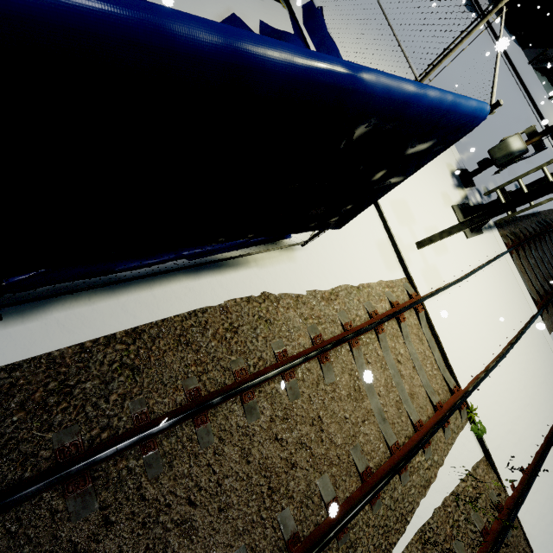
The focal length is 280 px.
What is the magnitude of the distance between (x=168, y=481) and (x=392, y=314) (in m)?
4.33

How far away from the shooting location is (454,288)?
6.85 meters

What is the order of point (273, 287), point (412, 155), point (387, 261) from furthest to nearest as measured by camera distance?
1. point (387, 261)
2. point (273, 287)
3. point (412, 155)

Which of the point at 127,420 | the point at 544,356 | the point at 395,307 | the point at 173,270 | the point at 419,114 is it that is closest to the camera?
the point at 419,114

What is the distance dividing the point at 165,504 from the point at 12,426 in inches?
66.0

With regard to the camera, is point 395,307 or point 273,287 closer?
point 273,287

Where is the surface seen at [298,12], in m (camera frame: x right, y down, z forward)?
(0.58, -6.98, 7.32)

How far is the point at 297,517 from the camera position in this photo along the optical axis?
11.6 feet

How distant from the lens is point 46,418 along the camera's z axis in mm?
2709

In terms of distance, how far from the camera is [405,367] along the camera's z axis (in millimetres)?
5355

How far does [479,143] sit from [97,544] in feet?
51.9

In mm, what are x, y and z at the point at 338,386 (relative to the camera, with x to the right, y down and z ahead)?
(993, 1771, 4445)

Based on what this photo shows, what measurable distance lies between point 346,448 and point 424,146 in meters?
4.13

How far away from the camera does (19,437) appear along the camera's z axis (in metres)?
2.58

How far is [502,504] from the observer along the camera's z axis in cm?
531

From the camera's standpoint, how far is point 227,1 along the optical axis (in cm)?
627

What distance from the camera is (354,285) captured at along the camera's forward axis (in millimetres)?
5426

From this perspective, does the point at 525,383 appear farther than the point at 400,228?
Yes

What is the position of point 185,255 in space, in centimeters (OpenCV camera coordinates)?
(-128, -30, 387)

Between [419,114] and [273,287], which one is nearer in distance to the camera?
[419,114]

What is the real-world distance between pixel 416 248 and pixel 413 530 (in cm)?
532

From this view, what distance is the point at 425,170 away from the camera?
8.00 m

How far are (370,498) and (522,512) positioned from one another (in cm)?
430
